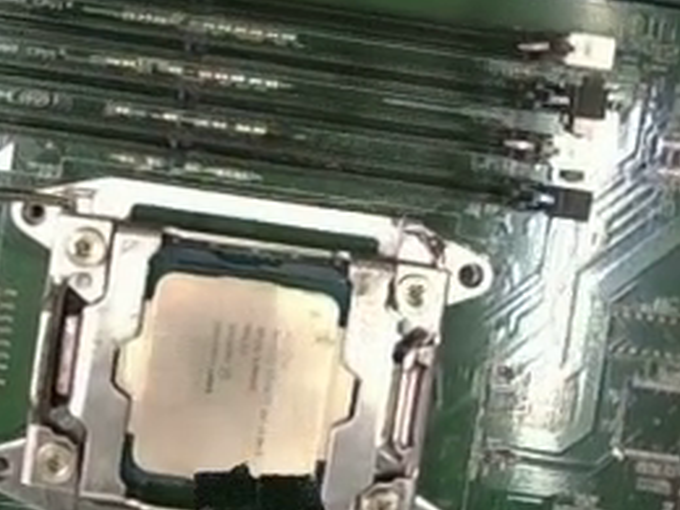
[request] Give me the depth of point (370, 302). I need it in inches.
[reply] It's 9 inches away.
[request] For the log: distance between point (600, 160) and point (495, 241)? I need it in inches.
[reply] I get 1 inch.
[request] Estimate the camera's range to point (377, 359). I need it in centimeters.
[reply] Depth: 23 centimeters.
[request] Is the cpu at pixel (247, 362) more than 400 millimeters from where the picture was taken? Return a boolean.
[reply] false
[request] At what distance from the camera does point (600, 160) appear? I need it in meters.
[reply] Close to 0.23 meters.
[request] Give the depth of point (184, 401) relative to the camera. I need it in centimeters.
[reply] It's roughly 22 centimeters from the lens.
